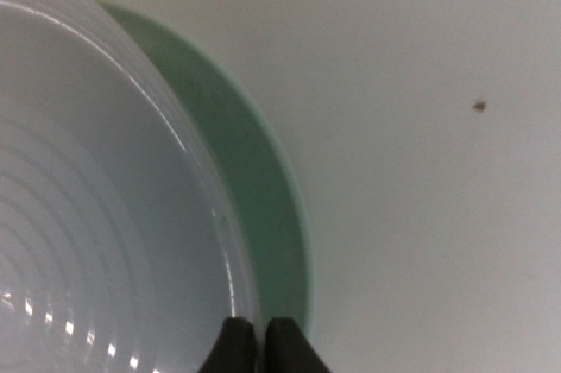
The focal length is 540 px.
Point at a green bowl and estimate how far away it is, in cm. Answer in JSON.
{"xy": [266, 202], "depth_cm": 17.8}
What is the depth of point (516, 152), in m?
0.151
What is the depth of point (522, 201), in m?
0.152
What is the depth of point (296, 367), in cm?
9.3
